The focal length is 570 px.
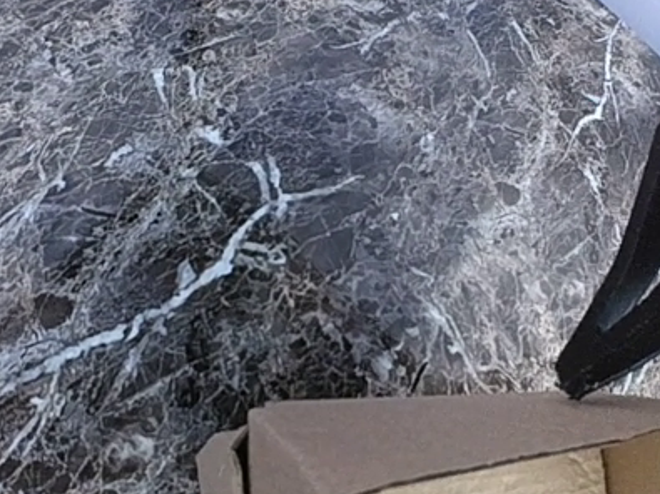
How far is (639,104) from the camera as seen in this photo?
413 mm

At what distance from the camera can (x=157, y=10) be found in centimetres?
29.9

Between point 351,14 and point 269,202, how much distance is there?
0.152m

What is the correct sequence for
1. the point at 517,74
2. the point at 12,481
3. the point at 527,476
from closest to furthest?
the point at 527,476 < the point at 12,481 < the point at 517,74

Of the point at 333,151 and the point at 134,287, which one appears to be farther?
the point at 333,151

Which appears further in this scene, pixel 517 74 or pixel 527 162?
pixel 517 74

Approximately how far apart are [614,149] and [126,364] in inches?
13.69

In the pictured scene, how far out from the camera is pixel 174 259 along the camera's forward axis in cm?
24.5

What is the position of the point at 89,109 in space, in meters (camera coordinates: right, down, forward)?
(-0.118, -0.069, 0.261)

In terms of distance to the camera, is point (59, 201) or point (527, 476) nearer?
point (527, 476)

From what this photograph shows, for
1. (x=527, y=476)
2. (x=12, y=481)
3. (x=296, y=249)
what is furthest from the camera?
(x=296, y=249)

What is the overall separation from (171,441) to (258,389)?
4.2cm

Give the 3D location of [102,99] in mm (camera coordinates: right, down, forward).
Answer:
(-113, -75, 266)

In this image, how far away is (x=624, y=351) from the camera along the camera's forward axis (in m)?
0.118

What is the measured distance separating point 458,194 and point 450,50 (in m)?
0.111

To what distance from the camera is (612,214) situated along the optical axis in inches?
13.65

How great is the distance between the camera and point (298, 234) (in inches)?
10.56

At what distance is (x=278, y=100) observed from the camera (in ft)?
0.973

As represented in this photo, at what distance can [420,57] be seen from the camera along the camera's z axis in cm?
34.5

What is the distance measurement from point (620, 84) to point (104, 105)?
0.385 metres

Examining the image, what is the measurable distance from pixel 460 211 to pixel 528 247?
46 mm

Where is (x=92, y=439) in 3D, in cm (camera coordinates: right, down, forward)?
(-9.3, 7.6, 20.4)

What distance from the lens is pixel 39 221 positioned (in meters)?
0.231
